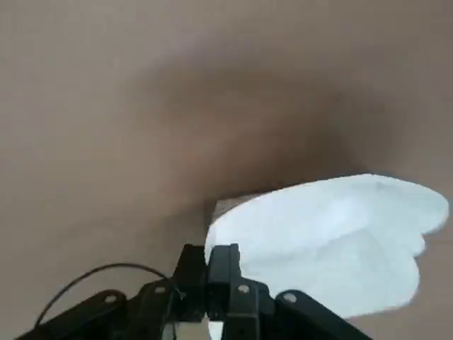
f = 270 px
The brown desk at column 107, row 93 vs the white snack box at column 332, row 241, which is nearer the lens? the brown desk
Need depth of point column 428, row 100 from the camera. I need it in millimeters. 165 millimeters
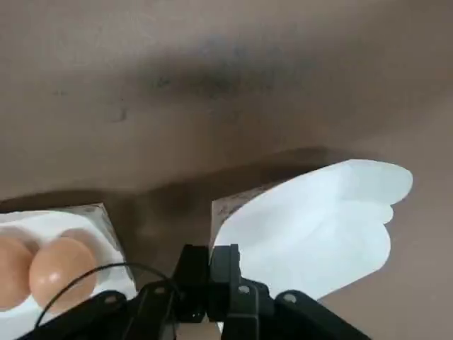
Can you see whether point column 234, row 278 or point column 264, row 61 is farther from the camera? point column 264, row 61
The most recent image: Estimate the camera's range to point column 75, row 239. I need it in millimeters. 199 millimeters
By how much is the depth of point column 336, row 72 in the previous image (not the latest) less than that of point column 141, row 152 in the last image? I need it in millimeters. 40 millimeters
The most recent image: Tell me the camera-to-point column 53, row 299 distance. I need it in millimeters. 186 millimeters
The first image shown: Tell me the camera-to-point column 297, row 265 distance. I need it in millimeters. 206 millimeters
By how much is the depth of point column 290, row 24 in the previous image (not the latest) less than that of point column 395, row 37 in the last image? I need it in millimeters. 46 millimeters
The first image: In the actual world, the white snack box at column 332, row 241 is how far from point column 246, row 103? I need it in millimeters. 121 millimeters
